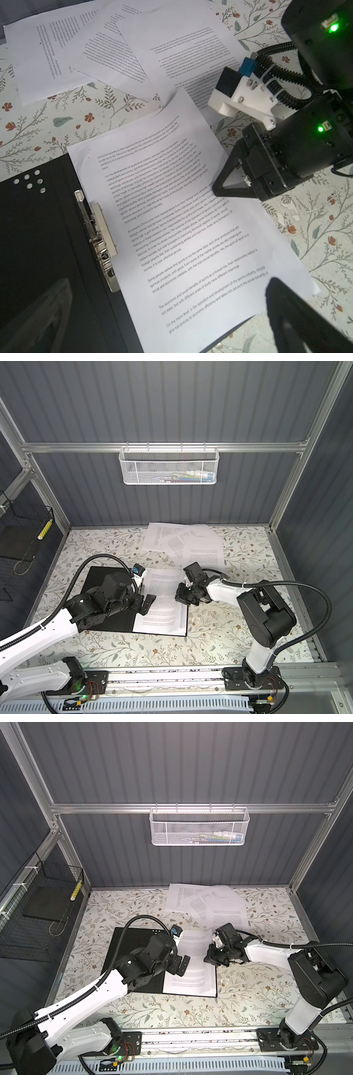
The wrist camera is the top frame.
**Question:** With a tolerance of 4.4 cm, is the gripper pointed at the printed file sheet at (175, 214)? Write 1 for yes and 0 for no.
**Answer:** 0

**Question:** how much further forward from the fingertips to the printed file sheet at (175, 214)
Roughly is fine.
**Answer:** 17 cm

